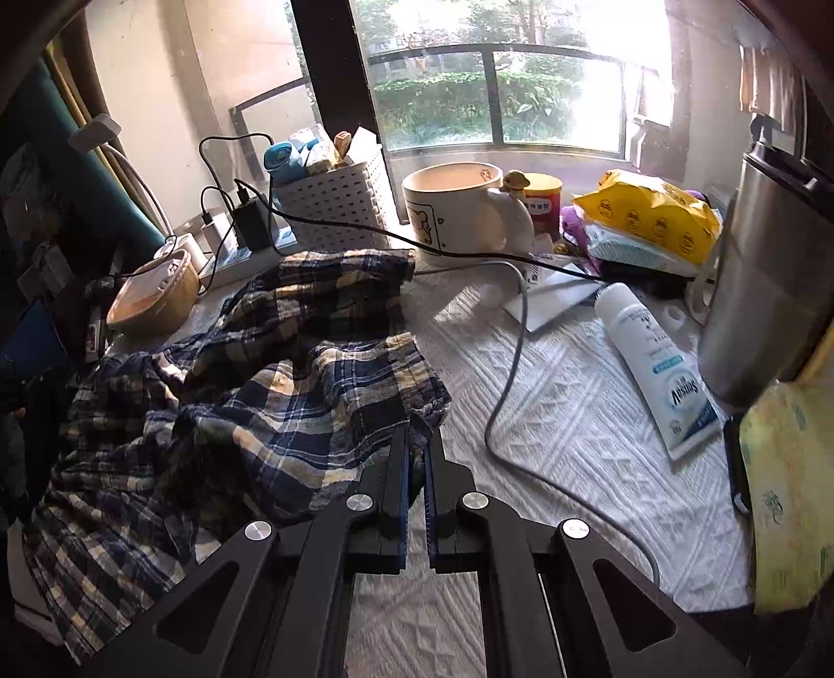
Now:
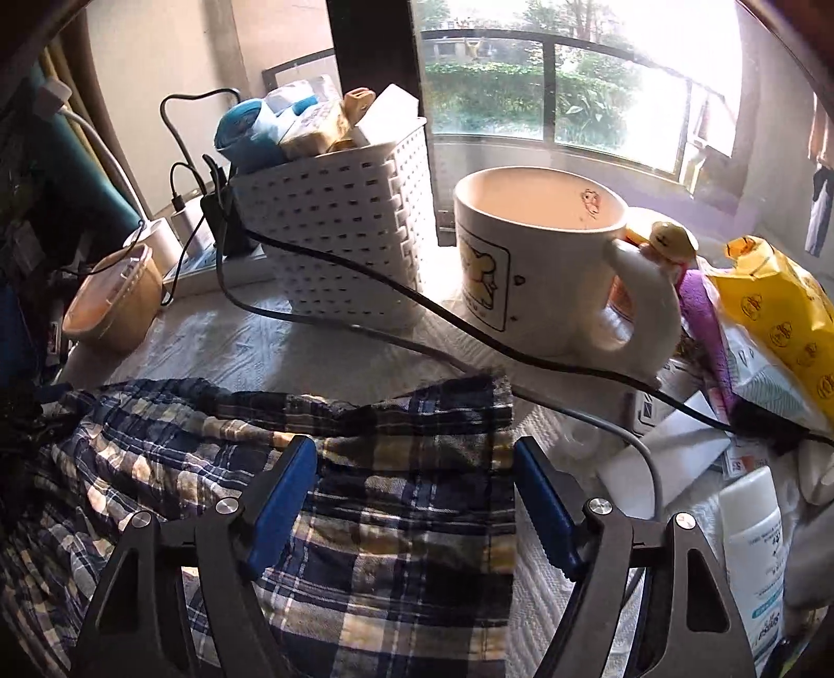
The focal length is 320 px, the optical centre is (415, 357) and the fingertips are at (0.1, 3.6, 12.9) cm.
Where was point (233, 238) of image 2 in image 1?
[258, 237]
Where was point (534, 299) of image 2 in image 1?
[452, 231]
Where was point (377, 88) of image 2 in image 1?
[350, 130]
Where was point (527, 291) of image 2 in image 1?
[446, 226]
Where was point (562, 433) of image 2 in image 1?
[481, 296]
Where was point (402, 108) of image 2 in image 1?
[367, 141]
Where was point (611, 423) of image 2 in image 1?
[510, 287]
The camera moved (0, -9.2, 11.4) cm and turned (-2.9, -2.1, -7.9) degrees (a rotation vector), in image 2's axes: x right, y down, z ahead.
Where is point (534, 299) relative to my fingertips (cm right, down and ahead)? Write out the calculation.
Same point in image 1: (452, 231)
Lens distortion: too large to triangulate
Estimated depth ≈ 14.5 cm
Right of the camera ≈ 5.7 cm
Down from the camera ≈ -2.8 cm
From the fingertips = (right, down, depth) - fingertips = (5.7, -2.8, 14.5) - (0.1, 3.6, 12.9) = (5.6, -6.4, 1.6) cm
Would the fingertips close on that exact spot? no
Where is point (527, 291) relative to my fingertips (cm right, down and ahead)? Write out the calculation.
Same point in image 1: (446, 226)
Lens distortion: too large to triangulate
Estimated depth ≈ 14.4 cm
Right of the camera ≈ 5.3 cm
Down from the camera ≈ -3.2 cm
From the fingertips = (right, down, depth) - fingertips = (5.3, -3.2, 14.4) - (0.1, 3.6, 12.9) = (5.2, -6.8, 1.5) cm
Would the fingertips close on that exact spot? no
